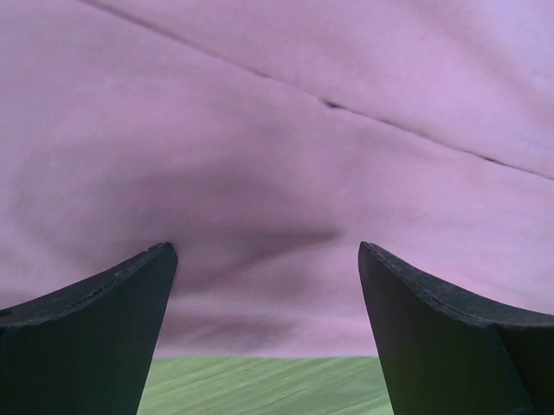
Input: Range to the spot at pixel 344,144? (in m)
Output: Close to 0.159 m.
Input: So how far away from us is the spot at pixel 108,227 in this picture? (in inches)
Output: Somewhere near 5.6 in.
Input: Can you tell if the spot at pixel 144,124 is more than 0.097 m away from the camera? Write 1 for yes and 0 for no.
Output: 1
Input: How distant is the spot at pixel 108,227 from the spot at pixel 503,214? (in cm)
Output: 21.1 cm or so.
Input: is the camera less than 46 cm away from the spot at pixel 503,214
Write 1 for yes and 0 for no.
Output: 1
